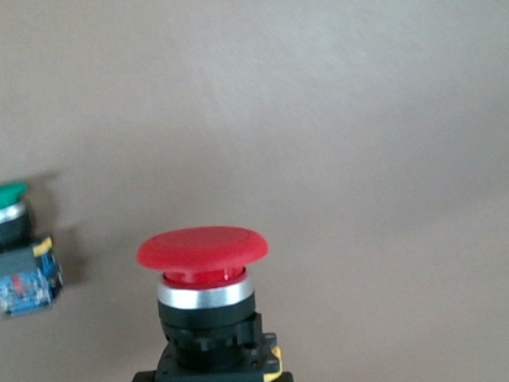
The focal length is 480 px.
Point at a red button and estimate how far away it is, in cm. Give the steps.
Pixel: (199, 258)
Edges: (137, 258), (260, 258)
Size in the image = 260 − 137 = 123 px
Physical size ≈ 3.6 cm
Depth = focal length × physical size / size in the image = 480 × 3.6 / 123 = 14.0 cm
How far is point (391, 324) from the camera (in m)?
0.34
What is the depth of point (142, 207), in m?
0.31
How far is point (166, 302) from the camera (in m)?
0.14
